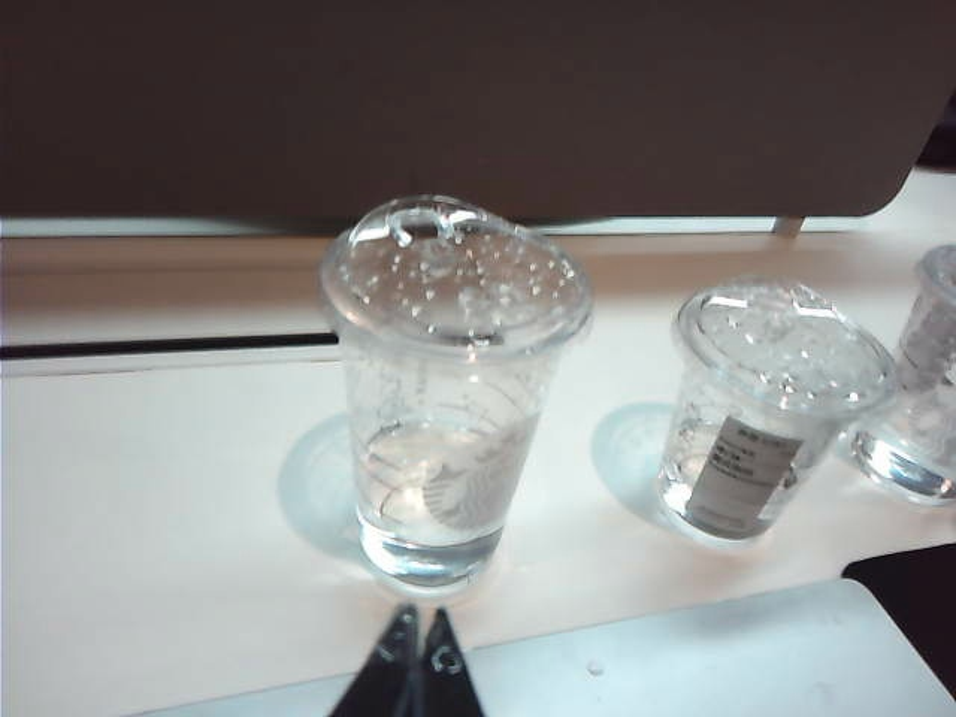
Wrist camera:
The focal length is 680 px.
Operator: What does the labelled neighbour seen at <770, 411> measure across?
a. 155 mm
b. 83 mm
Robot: b
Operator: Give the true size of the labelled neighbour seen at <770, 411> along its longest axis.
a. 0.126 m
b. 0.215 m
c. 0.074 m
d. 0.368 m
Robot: a
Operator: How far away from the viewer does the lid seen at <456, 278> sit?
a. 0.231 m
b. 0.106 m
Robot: a
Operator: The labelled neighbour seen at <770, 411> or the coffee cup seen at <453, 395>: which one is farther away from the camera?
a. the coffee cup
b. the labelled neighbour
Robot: b
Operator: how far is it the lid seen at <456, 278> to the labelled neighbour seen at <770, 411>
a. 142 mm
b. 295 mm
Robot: a
